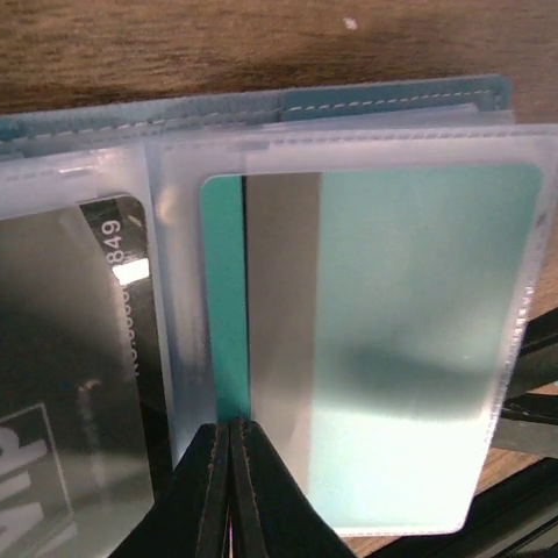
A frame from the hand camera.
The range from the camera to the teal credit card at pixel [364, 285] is 0.08 m.
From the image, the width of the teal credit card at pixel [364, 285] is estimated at 0.06 m.
